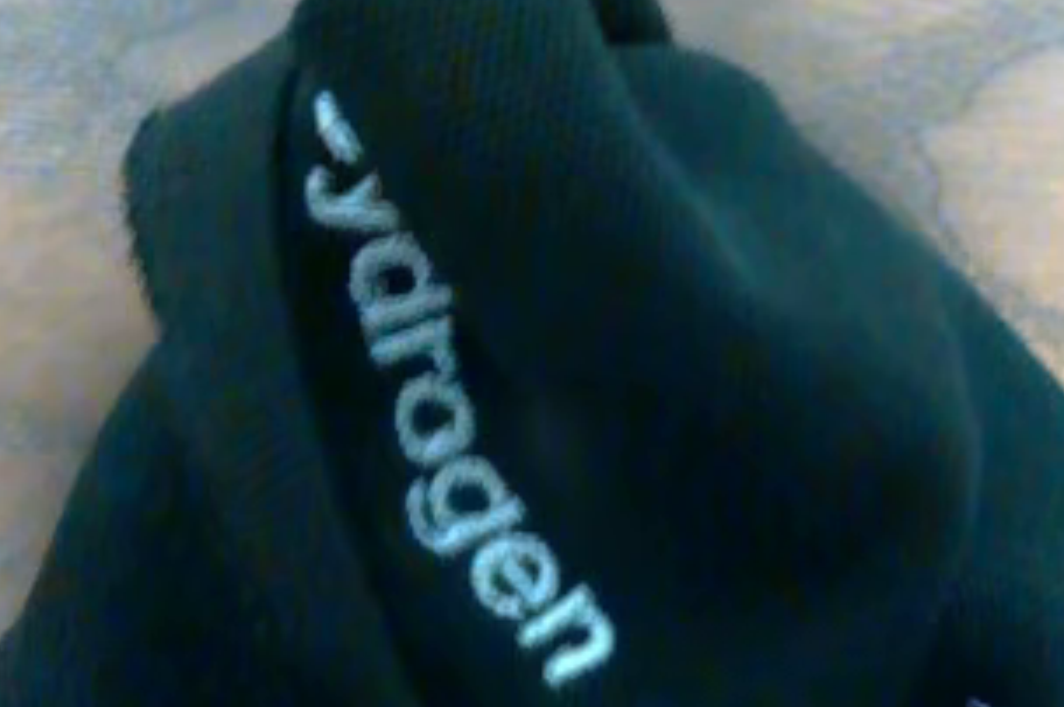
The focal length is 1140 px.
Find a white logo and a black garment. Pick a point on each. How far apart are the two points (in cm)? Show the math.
White logo: pixel (467, 512), depth ~ 8.1 cm
Black garment: pixel (537, 299), depth ~ 7.9 cm
Gap in the image plane ~ 1.6 cm
Depth gap = 8.1 - 7.9 = 0.2 cm
Distance = sqrt(gap in the image plane**2 + depth gap**2) = sqrt(1.6**2 + 0.2**2) = 1.6 cm
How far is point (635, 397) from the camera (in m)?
0.080
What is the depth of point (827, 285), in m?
0.091
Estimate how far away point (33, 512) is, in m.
0.106
